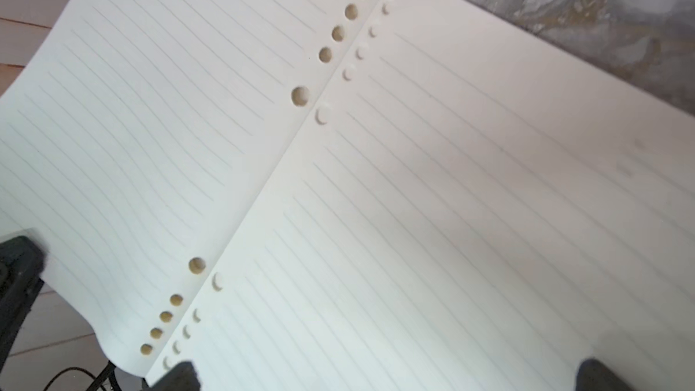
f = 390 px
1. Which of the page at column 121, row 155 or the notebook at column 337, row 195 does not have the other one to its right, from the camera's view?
The notebook.
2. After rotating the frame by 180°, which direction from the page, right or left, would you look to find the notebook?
Left.
